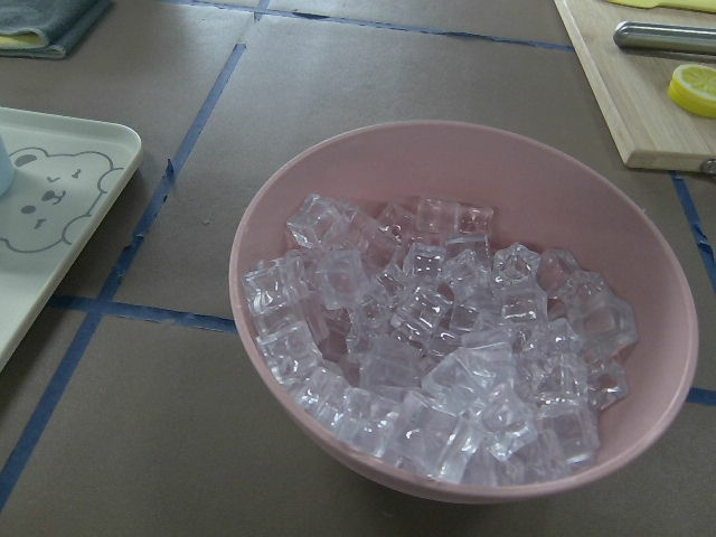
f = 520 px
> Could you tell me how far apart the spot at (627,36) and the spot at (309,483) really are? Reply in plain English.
Straight-line distance, the spot at (627,36) to the spot at (309,483): 51.1 centimeters.
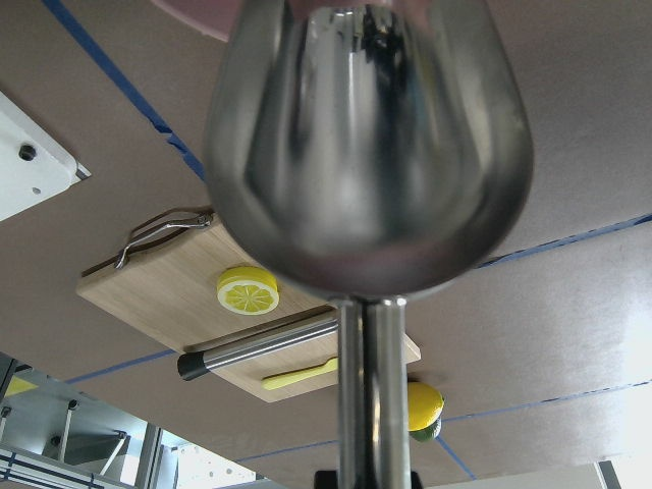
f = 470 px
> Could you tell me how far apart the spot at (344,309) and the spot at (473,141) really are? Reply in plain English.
Straight-line distance, the spot at (344,309) to the spot at (473,141): 5.1 centimeters.
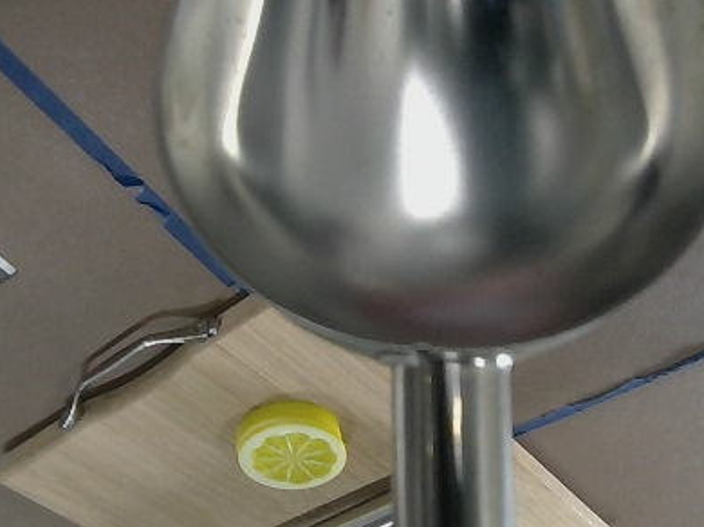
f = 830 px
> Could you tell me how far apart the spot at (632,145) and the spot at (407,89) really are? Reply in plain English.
Straight-line distance, the spot at (632,145) to the spot at (407,89): 3.3 centimeters.
